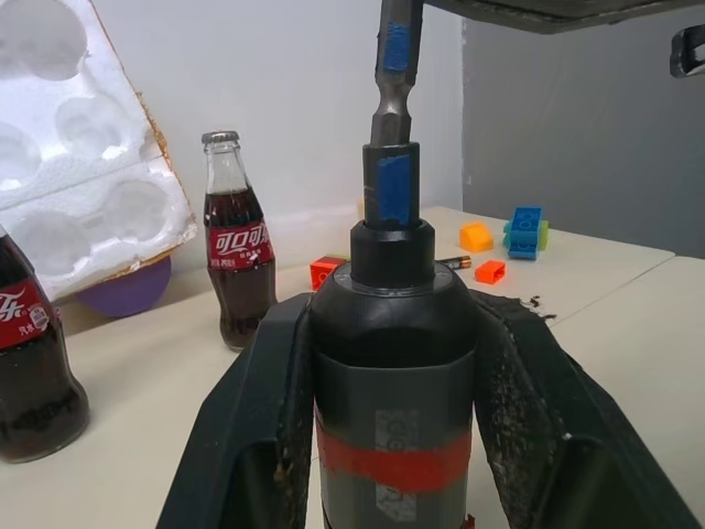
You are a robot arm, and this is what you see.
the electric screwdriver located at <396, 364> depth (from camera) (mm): 78
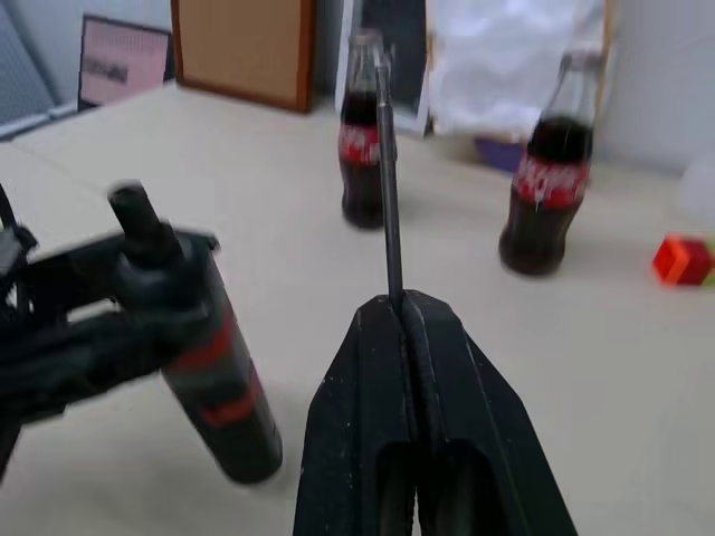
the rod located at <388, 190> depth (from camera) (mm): 104
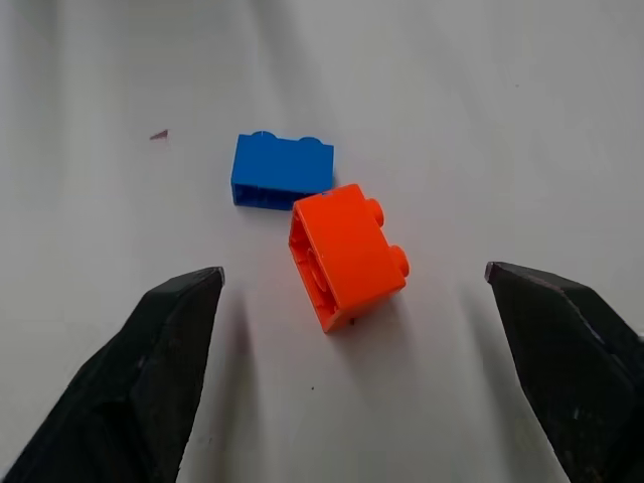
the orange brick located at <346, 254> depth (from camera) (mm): 102
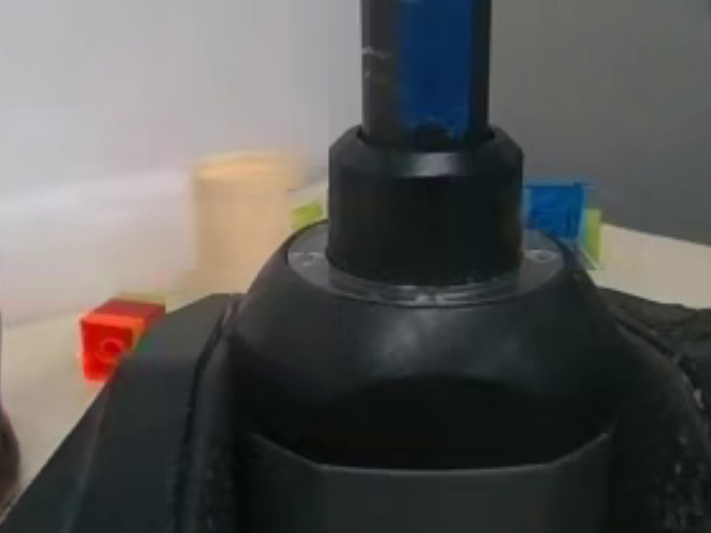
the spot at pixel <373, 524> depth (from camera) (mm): 80
